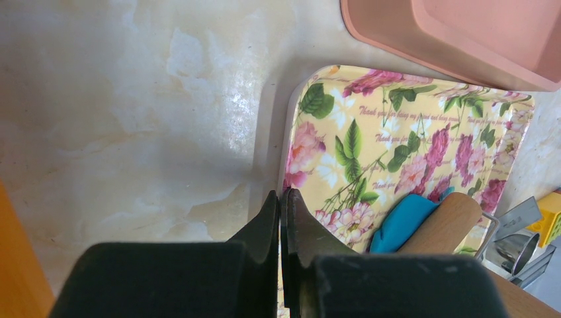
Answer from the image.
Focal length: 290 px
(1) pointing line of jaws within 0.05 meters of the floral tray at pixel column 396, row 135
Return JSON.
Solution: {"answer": false}
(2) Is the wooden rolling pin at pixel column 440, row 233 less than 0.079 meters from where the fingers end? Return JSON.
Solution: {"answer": false}
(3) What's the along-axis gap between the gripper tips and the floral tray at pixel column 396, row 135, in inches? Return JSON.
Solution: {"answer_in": 2.3}
